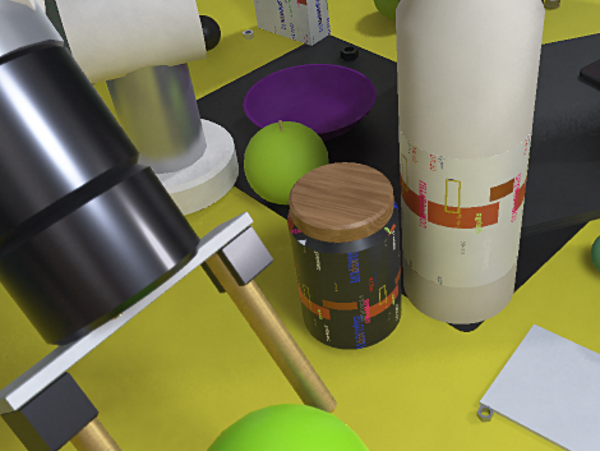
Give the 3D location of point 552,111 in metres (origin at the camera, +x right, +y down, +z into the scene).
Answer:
(0.254, -0.115, 0.726)

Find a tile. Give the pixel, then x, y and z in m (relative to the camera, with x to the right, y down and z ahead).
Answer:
(563, 392), at (0.180, 0.114, 0.493)

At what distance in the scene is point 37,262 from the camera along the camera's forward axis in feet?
0.882

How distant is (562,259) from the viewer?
0.590m

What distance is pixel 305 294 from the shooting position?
525mm

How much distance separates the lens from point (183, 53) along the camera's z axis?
603 millimetres

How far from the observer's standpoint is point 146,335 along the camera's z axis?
0.583 metres

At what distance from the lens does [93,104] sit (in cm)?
28.5

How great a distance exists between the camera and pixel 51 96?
270mm

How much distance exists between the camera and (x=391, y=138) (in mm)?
741

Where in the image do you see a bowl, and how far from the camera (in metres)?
[312,99], 0.803 metres
